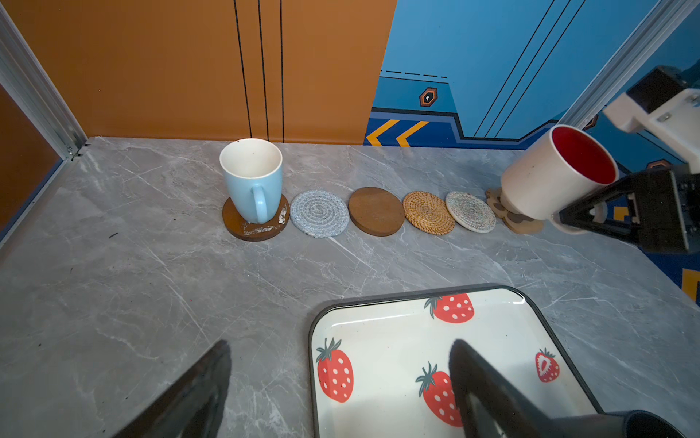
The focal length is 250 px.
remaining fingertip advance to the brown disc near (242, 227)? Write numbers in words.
twenty-eight centimetres
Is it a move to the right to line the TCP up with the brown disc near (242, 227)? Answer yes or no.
no
